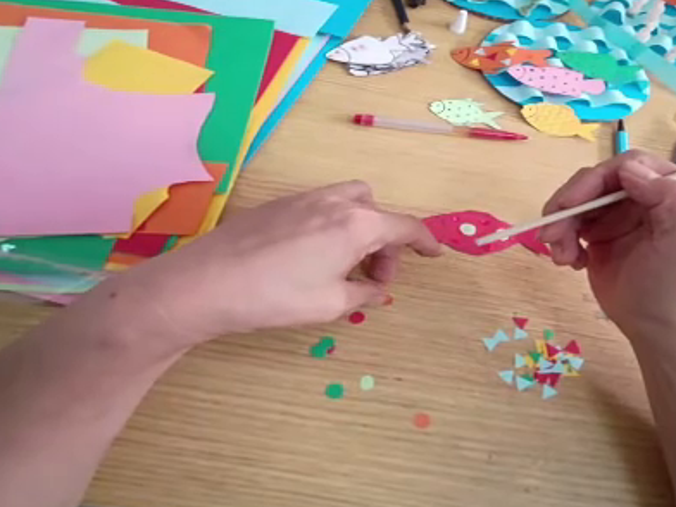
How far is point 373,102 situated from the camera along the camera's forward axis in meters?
0.367

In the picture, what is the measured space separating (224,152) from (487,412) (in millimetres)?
240

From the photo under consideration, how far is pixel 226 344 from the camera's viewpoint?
0.298m

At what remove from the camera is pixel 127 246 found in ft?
1.014

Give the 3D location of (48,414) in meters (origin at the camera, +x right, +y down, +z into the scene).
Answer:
(-0.095, 0.068, 0.217)

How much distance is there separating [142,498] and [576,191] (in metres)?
0.255

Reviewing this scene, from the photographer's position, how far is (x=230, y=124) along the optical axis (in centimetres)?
34.2

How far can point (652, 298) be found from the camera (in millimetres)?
221

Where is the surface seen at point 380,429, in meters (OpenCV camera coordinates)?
(0.023, 0.108, 0.287)

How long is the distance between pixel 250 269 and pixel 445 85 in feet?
0.866

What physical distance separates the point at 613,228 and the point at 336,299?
5.75 inches

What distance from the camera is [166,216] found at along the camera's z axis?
31.4cm

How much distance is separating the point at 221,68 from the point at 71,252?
18.3 cm

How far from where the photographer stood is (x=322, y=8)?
39.1cm

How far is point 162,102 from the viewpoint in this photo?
13.55 inches

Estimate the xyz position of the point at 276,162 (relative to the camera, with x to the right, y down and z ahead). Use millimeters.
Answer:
(-37, -78, 343)

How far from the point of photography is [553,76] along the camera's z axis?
0.367 meters
